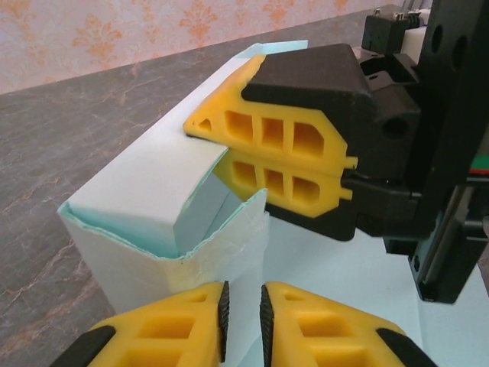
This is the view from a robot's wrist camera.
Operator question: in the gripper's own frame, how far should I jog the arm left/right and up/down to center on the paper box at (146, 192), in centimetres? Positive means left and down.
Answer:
(+2.9, -3.1)
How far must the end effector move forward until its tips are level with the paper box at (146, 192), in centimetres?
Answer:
0.9
